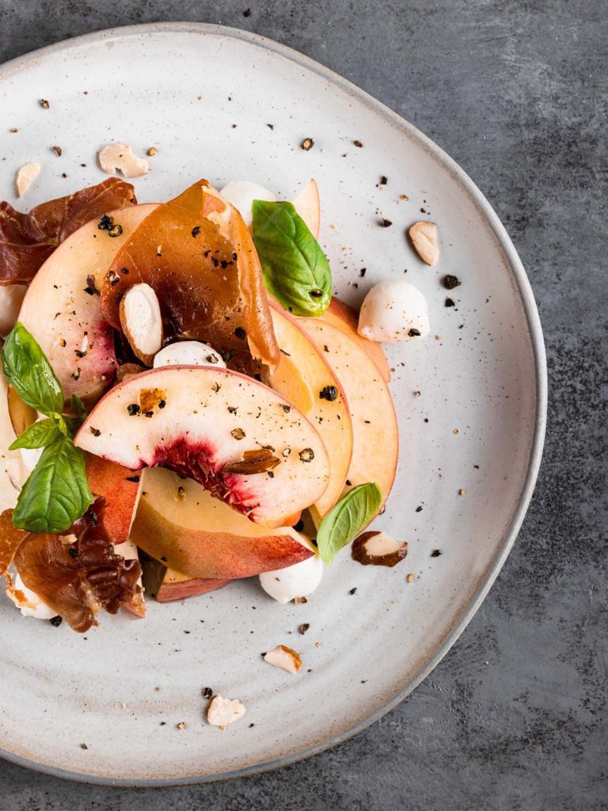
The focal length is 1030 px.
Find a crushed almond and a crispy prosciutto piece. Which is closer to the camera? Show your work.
Crushed almond: at (122, 161), depth: about 32.7 cm
Crispy prosciutto piece: at (199, 277), depth: about 28.8 cm
Compare the depths: 28.8 < 32.7
Closer to the camera: crispy prosciutto piece
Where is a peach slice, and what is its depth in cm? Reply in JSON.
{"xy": [213, 439], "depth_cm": 27.6}
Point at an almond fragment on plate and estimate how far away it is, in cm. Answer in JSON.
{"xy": [142, 321], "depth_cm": 28.6}
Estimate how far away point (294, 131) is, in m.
0.332
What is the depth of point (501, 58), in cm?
35.3
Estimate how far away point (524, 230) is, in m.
0.354
